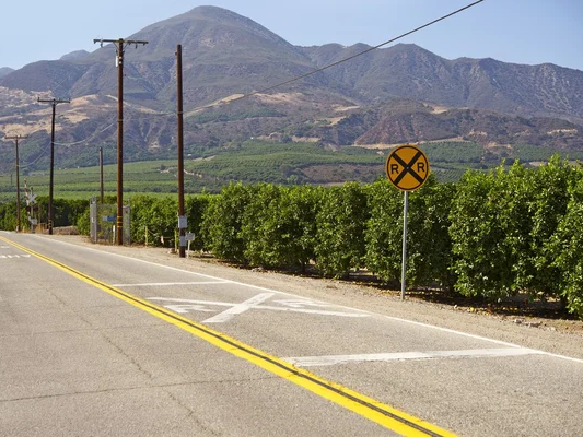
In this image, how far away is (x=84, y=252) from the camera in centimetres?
3029

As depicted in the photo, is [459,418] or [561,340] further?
[561,340]

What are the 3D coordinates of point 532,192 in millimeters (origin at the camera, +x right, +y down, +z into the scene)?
(4313, -461, 13100)

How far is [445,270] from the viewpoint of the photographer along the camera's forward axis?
15.4 metres

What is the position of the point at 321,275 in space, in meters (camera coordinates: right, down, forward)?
(0.89, 1.72, 21.83)

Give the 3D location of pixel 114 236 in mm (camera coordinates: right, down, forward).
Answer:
(-10992, 1120, 44879)

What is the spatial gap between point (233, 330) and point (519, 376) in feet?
13.7

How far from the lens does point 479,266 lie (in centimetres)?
1385

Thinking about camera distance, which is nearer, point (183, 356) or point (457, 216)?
point (183, 356)

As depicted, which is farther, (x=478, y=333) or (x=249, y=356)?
(x=478, y=333)

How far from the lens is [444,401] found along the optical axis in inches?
255

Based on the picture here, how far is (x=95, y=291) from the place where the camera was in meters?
15.2

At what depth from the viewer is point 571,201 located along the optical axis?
39.6 ft

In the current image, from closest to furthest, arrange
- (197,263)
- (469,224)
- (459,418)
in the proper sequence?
(459,418) < (469,224) < (197,263)

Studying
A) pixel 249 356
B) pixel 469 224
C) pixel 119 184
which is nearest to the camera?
pixel 249 356

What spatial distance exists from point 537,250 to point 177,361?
7299mm

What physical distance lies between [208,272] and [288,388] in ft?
43.3

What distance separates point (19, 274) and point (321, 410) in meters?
15.5

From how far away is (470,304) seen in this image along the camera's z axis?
15.2 metres

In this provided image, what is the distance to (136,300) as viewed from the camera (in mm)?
13467

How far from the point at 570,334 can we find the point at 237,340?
4.91 meters

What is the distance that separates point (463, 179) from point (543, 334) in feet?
18.5

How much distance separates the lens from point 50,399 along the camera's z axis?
6.79 m
